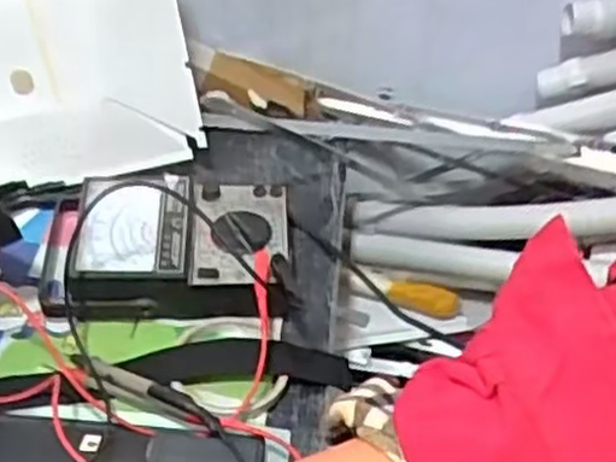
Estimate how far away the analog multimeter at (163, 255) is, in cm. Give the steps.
Opposite edges: (68, 255), (288, 255)
Actual size ≈ 16.9 cm
Apparent size = 288 − 68 = 220 px
Focal length ≈ 860 px
Depth = focal length × actual size ÷ apparent size = 860 × 16.9 ÷ 220 = 66.1 cm
